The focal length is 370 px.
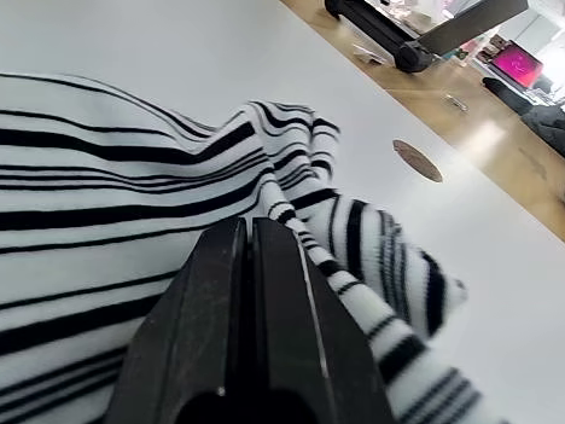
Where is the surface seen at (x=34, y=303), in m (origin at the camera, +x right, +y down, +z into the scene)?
(-0.058, 0.021, 0.082)

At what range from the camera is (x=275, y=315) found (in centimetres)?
6.2

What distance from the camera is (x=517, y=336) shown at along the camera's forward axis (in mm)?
204

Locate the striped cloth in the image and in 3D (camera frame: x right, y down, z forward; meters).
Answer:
(16, 256), at (-0.066, 0.011, 0.086)

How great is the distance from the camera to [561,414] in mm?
177

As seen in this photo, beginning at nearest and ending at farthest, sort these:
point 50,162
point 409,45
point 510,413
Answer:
1. point 50,162
2. point 510,413
3. point 409,45

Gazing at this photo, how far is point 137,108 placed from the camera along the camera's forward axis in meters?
0.136

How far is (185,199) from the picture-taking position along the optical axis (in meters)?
0.122

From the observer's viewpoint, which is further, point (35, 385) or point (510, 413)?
point (510, 413)

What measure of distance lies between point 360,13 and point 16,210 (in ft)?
2.160

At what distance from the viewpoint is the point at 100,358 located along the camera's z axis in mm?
82

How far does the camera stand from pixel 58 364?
0.256 feet

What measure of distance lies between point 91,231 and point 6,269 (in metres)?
0.021

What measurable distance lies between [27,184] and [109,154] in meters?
0.027

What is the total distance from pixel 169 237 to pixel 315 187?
0.071m

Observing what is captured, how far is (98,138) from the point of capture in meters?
0.120

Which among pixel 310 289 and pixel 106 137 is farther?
pixel 106 137

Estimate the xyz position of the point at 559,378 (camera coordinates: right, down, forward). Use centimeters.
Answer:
(14.1, 8.5, 19.8)
